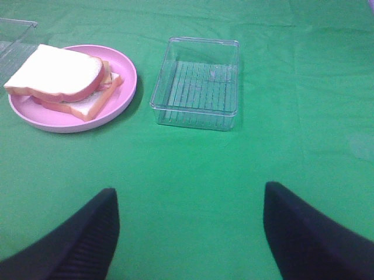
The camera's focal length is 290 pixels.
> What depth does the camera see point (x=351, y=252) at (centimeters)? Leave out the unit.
6.9
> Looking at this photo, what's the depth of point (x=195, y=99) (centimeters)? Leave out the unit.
50.8
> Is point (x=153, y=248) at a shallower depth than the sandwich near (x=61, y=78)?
yes
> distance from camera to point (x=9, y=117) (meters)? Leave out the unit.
0.477
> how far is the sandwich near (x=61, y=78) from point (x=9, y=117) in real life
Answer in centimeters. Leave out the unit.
10.7
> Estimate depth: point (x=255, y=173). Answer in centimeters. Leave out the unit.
41.3
